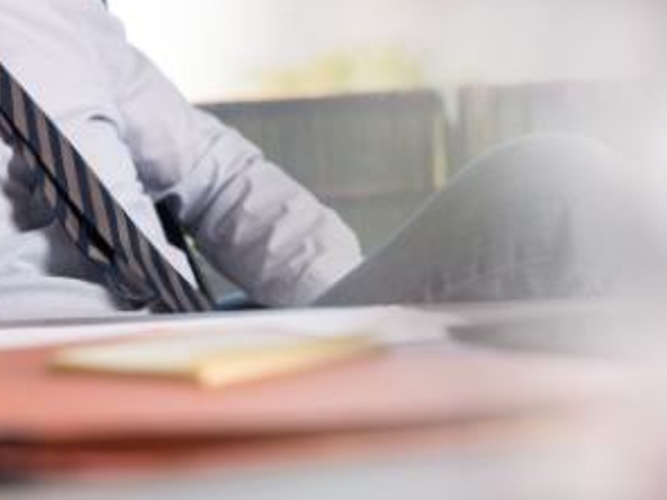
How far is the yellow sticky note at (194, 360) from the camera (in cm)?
49.8
